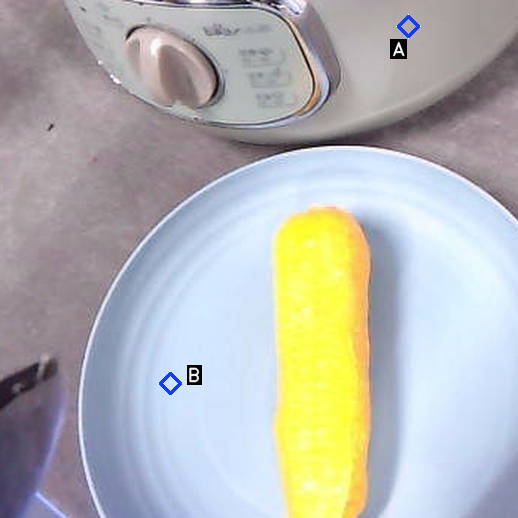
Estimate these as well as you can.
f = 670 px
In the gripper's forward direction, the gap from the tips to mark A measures 16.0 cm.
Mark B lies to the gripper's left.
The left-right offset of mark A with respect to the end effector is 4.2 cm to the right.
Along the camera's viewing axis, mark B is 29.8 cm out.
